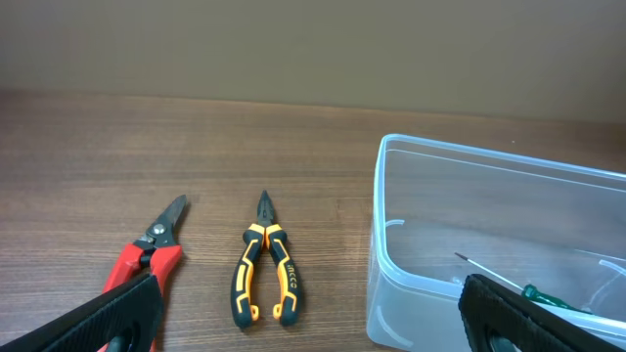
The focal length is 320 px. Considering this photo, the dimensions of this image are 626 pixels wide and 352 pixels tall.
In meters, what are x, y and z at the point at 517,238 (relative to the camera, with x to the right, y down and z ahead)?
(0.236, 0.071, 0.365)

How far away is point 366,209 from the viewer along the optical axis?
1.248 ft

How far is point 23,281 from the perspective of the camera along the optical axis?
26.1 centimetres

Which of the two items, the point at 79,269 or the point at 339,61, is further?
the point at 339,61

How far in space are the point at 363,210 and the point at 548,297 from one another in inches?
7.71

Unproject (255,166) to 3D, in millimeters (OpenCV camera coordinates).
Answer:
(-79, -14, 431)

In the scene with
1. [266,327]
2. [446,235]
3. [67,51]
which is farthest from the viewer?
[67,51]

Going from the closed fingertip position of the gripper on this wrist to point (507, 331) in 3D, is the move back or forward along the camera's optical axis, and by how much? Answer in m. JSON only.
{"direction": "back", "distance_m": 0.021}

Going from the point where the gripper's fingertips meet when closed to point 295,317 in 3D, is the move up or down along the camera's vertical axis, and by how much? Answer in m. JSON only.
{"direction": "down", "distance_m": 0.075}

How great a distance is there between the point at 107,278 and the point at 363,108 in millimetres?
506

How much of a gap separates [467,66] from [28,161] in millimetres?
707

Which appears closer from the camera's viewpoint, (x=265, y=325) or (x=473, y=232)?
(x=265, y=325)

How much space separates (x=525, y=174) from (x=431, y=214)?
10.5 cm

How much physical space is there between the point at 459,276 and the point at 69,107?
2.037 ft

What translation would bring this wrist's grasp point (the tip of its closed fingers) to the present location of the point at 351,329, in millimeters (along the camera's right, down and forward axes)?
(31, 90, 161)

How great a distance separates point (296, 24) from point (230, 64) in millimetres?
136

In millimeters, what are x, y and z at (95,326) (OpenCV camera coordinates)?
(-47, 32, 68)

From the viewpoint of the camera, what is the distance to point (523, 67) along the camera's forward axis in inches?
24.15

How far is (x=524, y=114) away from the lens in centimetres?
67.7

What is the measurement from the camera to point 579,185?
0.32 m

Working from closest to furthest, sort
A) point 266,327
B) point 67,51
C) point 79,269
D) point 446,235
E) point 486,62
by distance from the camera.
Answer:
point 266,327 < point 79,269 < point 446,235 < point 67,51 < point 486,62

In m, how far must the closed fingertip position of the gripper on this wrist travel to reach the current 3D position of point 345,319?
0.19

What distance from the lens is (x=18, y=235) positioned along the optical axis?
29.9 centimetres

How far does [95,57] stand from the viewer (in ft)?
1.77

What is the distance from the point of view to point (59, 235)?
30.3cm

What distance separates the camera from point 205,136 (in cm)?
48.2

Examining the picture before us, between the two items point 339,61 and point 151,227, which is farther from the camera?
point 339,61
